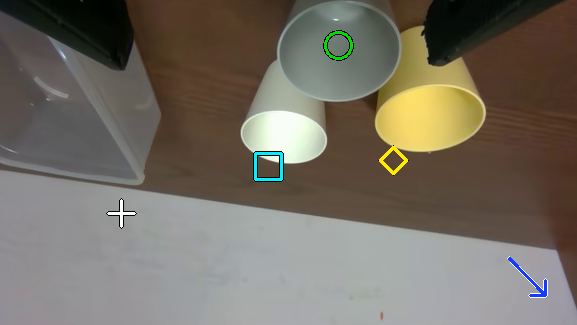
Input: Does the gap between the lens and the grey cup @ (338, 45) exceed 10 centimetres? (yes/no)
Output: Yes.
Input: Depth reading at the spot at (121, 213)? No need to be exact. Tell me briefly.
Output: About 59 centimetres.
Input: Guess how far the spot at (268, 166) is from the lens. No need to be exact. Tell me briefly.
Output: The camera is 48 centimetres from the spot at (268, 166).
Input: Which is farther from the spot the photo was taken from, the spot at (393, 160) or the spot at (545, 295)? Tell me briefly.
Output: the spot at (545, 295)
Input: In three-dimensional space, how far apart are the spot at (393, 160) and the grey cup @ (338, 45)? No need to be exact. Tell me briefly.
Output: roughly 23 centimetres
